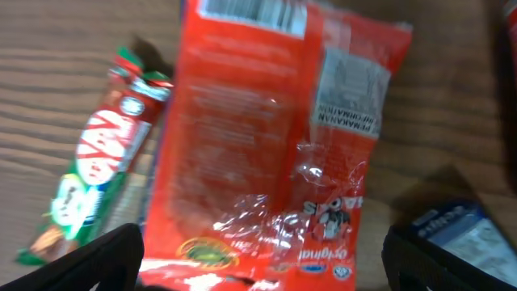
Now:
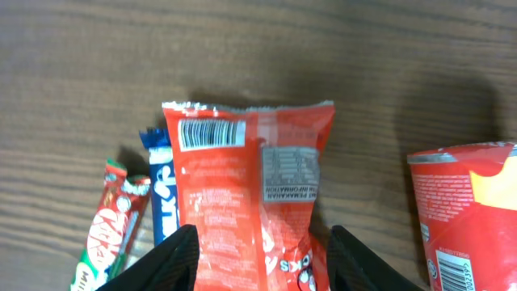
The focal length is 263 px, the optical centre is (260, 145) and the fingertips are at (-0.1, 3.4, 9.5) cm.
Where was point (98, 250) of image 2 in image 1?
[93, 163]
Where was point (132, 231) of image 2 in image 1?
[139, 144]
